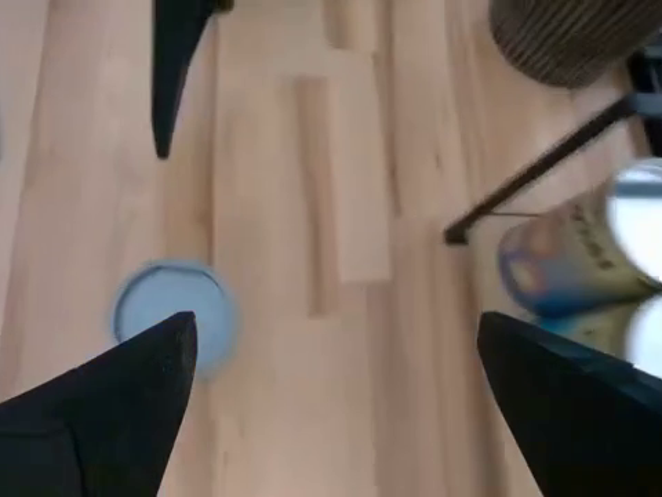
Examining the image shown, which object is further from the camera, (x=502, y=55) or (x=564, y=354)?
(x=502, y=55)

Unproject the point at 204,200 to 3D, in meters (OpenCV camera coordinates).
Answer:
(-0.096, -0.036, 0.335)

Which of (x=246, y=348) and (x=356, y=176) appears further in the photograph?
(x=356, y=176)

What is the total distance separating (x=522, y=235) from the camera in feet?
0.970

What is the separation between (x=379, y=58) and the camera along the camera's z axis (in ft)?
1.301

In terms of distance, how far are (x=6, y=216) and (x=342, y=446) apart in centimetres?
28.9

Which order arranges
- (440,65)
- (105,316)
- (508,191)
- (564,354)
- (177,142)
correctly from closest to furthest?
(564,354) → (508,191) → (105,316) → (177,142) → (440,65)

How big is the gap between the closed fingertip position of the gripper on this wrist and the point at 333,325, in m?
0.221

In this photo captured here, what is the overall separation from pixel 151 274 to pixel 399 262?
0.187m

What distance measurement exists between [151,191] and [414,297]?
215 millimetres

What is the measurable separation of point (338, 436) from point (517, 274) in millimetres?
161

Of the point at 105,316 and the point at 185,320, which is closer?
the point at 185,320

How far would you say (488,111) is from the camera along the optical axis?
1.317 feet

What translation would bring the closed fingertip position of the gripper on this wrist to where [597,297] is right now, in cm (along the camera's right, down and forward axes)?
(13.7, 0.7, 13.5)

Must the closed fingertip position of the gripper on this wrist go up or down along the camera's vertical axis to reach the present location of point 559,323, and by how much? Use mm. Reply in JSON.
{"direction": "down", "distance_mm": 26}

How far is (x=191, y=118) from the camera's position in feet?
1.150

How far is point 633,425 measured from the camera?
0.068 metres

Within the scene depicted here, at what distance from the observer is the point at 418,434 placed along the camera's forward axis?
1.040ft

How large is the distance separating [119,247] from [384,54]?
0.905 feet

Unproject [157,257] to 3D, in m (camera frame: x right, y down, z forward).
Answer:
(-0.126, 0.007, 0.317)

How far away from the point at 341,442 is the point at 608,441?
0.847ft

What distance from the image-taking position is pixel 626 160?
0.411m

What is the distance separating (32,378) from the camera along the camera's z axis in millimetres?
281

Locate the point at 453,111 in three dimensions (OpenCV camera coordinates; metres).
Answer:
(0.106, -0.119, 0.395)

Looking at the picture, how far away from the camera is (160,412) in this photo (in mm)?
81

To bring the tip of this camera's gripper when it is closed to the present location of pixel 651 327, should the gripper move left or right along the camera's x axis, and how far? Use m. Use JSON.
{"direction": "right", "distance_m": 0.142}

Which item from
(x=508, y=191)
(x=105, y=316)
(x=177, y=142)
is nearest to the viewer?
(x=508, y=191)
